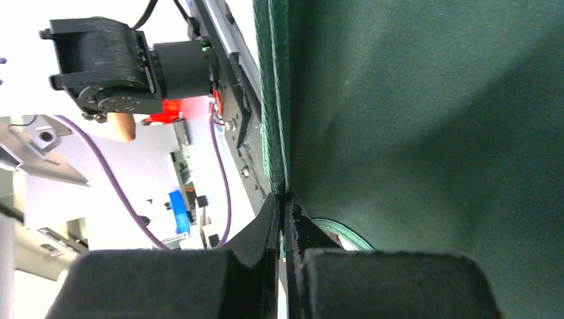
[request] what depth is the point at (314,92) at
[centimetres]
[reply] ~14.4 cm
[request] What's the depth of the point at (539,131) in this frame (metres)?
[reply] ~0.074 m
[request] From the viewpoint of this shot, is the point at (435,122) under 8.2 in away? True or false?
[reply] True
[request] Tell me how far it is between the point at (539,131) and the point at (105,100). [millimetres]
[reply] ~309 mm
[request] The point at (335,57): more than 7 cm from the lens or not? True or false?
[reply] True
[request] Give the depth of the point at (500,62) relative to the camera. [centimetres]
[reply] ~7.6 cm
